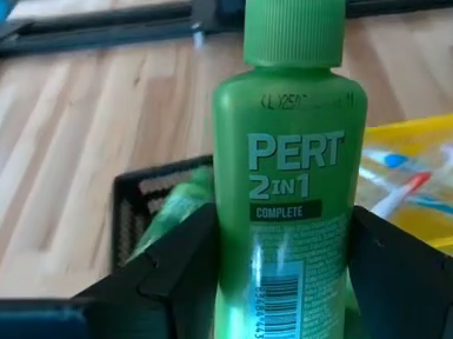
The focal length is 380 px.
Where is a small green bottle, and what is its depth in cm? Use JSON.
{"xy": [287, 172], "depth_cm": 8.3}
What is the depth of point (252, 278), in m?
0.090
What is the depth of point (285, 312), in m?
0.092
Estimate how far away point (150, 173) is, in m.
0.324
